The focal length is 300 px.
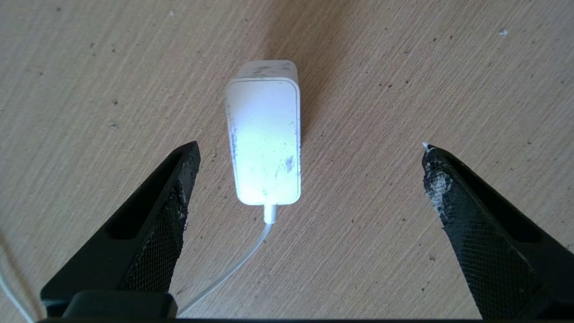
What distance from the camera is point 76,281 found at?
6.2 centimetres

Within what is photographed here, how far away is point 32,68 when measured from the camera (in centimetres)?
18.4

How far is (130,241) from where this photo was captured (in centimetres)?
7.2

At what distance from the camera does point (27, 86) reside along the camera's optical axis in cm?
18.6

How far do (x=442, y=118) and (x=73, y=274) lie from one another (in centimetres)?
18.9

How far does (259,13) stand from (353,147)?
9.6 cm

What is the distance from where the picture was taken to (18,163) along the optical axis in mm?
195

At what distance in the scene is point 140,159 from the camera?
18.9 centimetres

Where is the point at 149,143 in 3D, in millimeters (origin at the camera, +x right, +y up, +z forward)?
(-88, 11, 187)

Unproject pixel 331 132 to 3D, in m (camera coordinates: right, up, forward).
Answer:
(0.027, 0.018, 0.182)

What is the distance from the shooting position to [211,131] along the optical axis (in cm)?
18.3

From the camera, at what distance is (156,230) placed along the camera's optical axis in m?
0.080

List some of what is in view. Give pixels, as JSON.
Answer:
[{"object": "adapter", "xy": [264, 138]}]

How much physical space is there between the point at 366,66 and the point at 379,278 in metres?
0.133

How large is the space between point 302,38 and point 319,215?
108 mm
